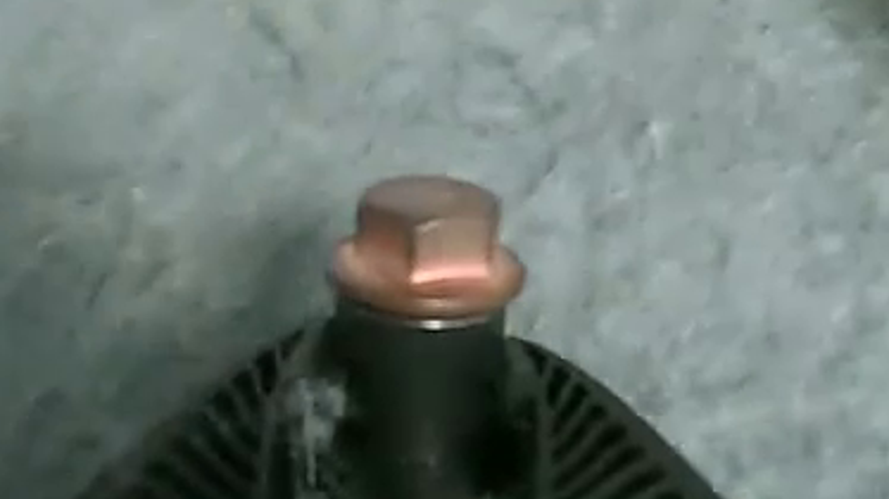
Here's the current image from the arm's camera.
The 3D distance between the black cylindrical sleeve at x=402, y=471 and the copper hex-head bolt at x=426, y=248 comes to 2cm.
